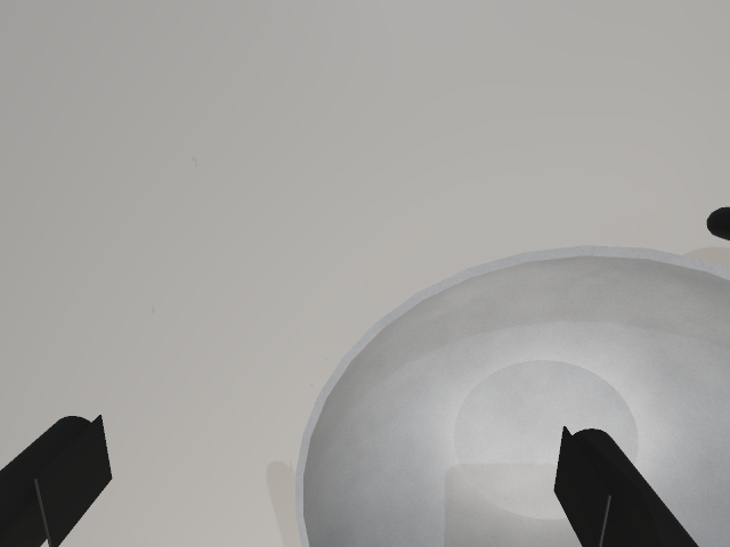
[request] Is it pixel (519, 171) or pixel (11, 258) that's farther from the camera?
[reply] pixel (11, 258)
[request] In this image, which is closer: pixel (601, 227) or pixel (238, 456)?
[reply] pixel (601, 227)
[request] I want to know how far the bowl at (505, 397) is from the camera. (Unit: inches)
[reply] 8.0 inches
[request] Which sits closer to the camera, pixel (259, 132) or pixel (648, 315), in this frame?
[reply] pixel (648, 315)
